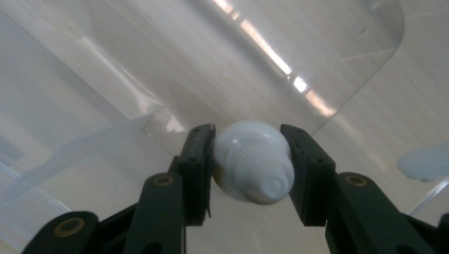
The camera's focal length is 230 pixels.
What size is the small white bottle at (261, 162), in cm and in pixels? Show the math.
Physical span: about 2.5 cm
Edges: (218, 162), (290, 162)
Span in the image = 290 - 218 = 72 px
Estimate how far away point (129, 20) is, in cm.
14.7
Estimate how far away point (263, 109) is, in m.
0.16
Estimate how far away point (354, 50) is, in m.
0.15
